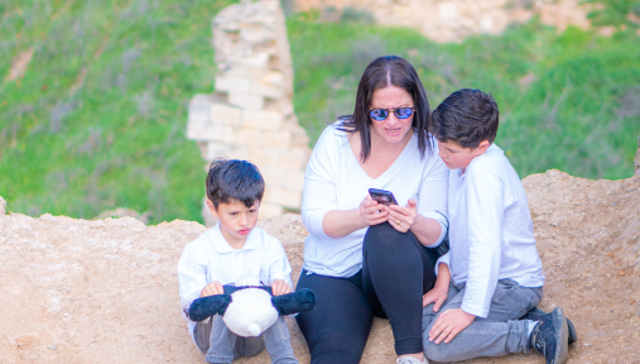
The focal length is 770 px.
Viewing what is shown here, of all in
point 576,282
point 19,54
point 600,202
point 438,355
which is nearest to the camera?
point 438,355

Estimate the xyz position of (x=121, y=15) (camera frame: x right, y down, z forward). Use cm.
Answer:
(-385, -322, 1481)

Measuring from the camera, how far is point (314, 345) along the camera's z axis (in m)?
3.34

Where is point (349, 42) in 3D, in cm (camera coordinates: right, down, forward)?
(53, -260, 1449)

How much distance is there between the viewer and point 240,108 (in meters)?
9.66

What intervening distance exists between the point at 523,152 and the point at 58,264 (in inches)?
355

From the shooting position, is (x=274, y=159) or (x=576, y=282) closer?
(x=576, y=282)

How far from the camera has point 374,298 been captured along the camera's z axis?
140 inches

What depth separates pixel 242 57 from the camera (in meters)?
9.46

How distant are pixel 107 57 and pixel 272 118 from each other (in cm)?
562

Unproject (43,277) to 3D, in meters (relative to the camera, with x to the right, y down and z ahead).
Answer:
(-1.59, 0.55, 4.32)

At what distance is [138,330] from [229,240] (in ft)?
3.15

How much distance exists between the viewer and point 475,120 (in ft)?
10.4

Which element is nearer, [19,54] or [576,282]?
[576,282]

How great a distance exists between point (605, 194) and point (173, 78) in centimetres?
990

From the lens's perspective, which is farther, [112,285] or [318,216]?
[112,285]

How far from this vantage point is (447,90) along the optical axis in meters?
13.1

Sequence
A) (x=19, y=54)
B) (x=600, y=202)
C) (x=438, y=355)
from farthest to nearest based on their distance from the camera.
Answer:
(x=19, y=54)
(x=600, y=202)
(x=438, y=355)

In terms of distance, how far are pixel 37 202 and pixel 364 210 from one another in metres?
8.24

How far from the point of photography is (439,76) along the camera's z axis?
13.5 metres

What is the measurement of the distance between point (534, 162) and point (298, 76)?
14.3 feet

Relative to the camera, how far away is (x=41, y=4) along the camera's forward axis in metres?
14.8

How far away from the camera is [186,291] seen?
3252 mm
